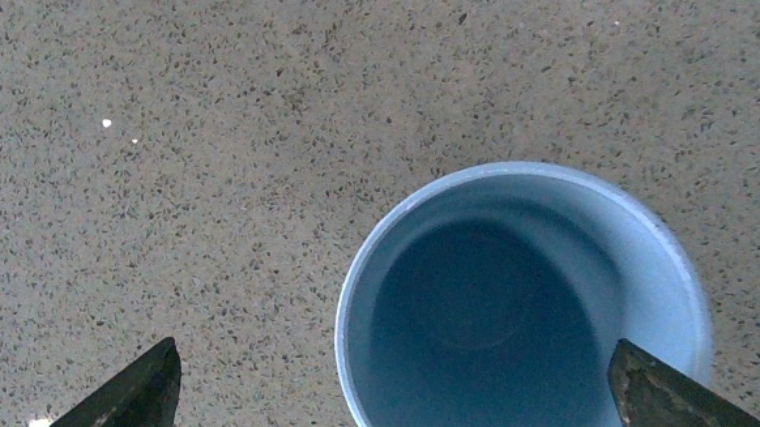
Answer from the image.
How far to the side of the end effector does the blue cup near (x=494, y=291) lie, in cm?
right: 5.3
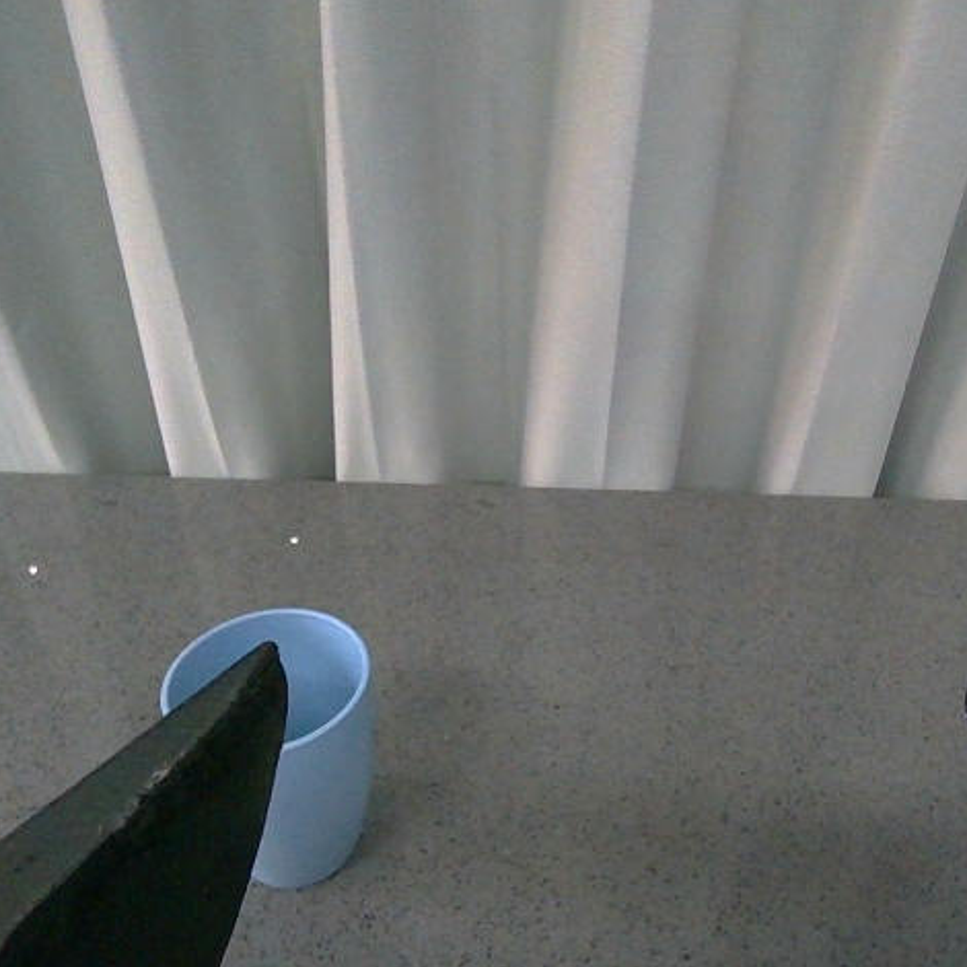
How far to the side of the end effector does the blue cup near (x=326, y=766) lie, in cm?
left: 9.0
